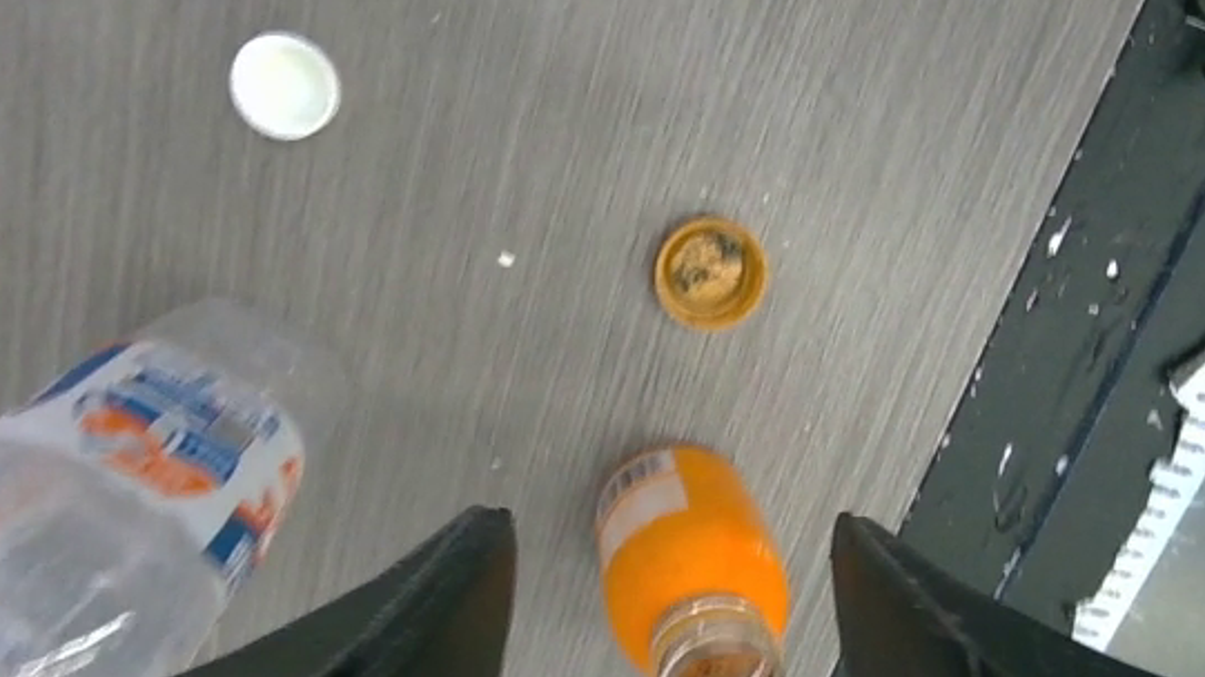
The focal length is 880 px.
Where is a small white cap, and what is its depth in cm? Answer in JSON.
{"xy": [283, 85], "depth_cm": 27.2}
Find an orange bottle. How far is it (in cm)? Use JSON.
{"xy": [696, 577], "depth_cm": 27.3}
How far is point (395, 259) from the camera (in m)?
0.31
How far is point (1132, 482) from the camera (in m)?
0.38
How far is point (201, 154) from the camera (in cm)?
28.8
